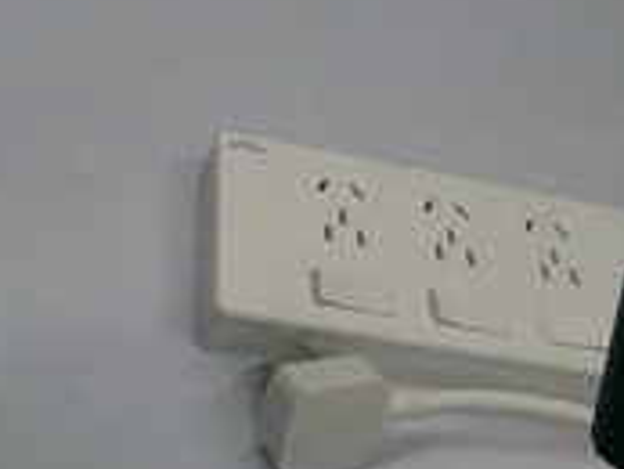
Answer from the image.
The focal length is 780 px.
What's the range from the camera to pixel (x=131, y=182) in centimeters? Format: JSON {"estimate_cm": 30.2}
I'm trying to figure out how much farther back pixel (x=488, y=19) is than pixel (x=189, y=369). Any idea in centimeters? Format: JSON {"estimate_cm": 21.0}
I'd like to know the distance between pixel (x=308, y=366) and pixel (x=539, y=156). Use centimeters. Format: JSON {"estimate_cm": 20.9}
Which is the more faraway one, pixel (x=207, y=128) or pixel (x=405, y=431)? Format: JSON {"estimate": "pixel (x=207, y=128)"}
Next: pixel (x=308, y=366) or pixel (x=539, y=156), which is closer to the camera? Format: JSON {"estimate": "pixel (x=308, y=366)"}
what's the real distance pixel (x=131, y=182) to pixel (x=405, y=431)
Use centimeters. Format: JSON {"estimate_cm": 13.8}
